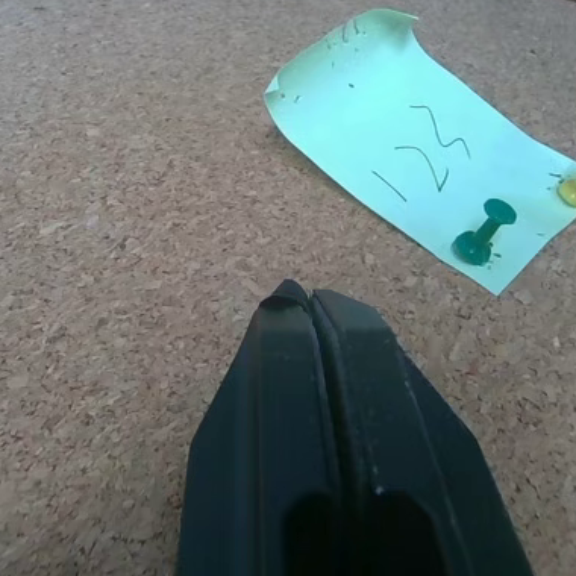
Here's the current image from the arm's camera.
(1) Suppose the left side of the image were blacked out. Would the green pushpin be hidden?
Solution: no
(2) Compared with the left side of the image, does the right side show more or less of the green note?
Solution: more
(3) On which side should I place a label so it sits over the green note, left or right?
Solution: right
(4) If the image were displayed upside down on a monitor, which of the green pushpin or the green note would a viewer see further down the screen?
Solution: the green note
